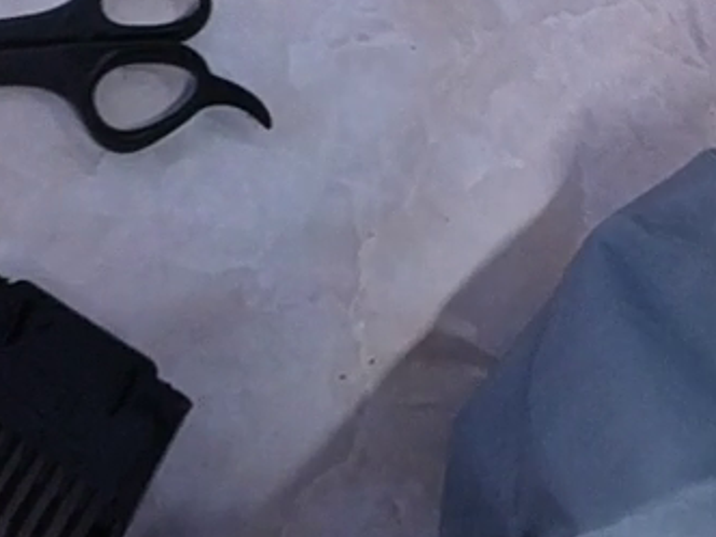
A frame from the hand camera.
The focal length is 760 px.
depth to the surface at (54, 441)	133 millimeters
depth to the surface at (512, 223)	178 millimeters
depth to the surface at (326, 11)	187 millimeters
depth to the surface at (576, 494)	111 millimeters
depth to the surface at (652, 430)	115 millimeters
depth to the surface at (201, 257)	161 millimeters
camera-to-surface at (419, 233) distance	172 millimeters
